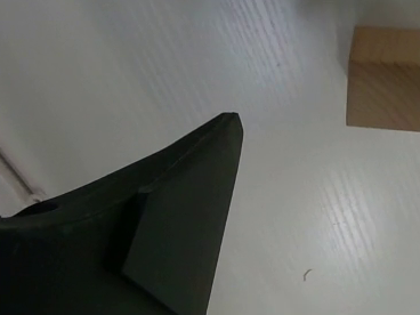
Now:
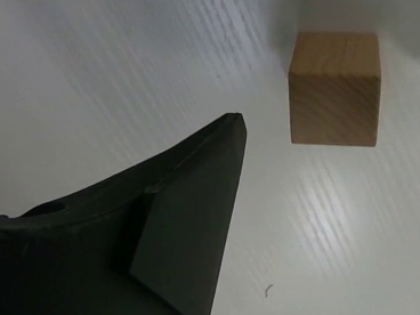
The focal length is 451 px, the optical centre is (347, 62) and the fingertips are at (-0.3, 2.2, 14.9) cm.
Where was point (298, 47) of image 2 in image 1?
[355, 39]
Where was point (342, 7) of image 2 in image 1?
[395, 4]
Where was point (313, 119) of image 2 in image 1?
[368, 103]
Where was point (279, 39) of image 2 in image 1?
[337, 32]
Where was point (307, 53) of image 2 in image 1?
[364, 44]
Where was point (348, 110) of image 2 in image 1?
[400, 96]
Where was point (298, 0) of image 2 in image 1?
out of view
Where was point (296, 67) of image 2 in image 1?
[355, 56]
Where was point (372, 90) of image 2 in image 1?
out of view
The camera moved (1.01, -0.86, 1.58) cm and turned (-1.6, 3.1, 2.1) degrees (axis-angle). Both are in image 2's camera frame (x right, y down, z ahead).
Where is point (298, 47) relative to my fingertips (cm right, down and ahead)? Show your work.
In image 1: (355, 39)
Lens distortion: small
With the camera's turn undone = (355, 39) rotated by (1.6, -3.1, -2.1) degrees = (330, 27)
Disparity in x = 330 - 298 = 32 px
Pixels from centre = 330 - 347 = -17 px
Depth = (focal length * move right - pixels from centre * move ahead) / disparity = (451 * 1.01 - (-17) * 1.58) / 32 = (455.51 - (-26.86)) / 32 = 482.37 / 32 = 15.1 cm
Right of the camera = (x - centre x) * depth / focal length = (298 - 347) * 15.1 / 451 = -1.6 cm
Down from the camera = (y - centre y) * depth / focal length = (47 - 62) * 15.1 / 451 = -0.5 cm
Offset = (right, down, depth) - fingertips = (-1.6, -0.5, 15.1) - (-0.3, 2.2, 14.9) = (-1.3, -2.7, 0.2) cm
Would the fingertips close on that exact spot? no
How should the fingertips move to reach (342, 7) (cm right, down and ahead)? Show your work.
In image 1: (395, 4)
Lens distortion: small
With the camera's turn undone = (395, 4) rotated by (1.6, -3.1, -2.1) degrees = (368, -10)
Disparity in x = 368 - 342 = 26 px
Pixels from centre = 368 - 347 = 21 px
Depth = (focal length * move right - pixels from centre * move ahead) / disparity = (451 * 1.01 - 21 * 1.58) / 26 = (455.51 - 33.18) / 26 = 422.33 / 26 = 16.2 cm
Right of the camera = (x - centre x) * depth / focal length = (342 - 347) * 16.2 / 451 = -0.2 cm
Down from the camera = (y - centre y) * depth / focal length = (7 - 62) * 16.2 / 451 = -2.0 cm
Offset = (right, down, depth) - fingertips = (-0.2, -2.0, 16.2) - (-0.3, 2.2, 14.9) = (0.1, -4.2, 1.3) cm
Would the fingertips close on that exact spot? no
